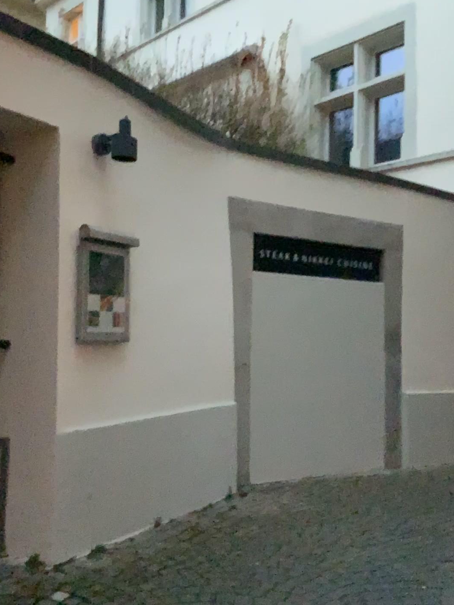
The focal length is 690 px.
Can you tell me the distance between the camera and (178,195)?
442cm

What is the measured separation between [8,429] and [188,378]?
4.11 feet

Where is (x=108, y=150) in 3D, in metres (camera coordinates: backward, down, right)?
(-3.54, -0.78, -0.61)

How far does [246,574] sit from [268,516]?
96 centimetres

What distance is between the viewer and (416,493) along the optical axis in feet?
16.1

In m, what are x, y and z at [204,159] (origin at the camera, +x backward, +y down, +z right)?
(-4.67, -0.97, -0.15)

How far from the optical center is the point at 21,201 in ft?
11.5

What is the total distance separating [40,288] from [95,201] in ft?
1.78

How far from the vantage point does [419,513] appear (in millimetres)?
4349

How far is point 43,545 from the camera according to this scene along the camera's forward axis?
10.9 feet

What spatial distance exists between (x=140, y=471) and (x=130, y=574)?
2.39ft

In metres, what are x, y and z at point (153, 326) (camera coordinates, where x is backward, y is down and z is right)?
(-4.09, 0.14, -0.44)

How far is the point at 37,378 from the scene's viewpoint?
11.2ft

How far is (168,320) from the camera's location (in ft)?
13.9

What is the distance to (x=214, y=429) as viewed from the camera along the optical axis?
4.62 m

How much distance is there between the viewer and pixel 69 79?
3.47 meters

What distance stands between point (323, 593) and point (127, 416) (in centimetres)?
139
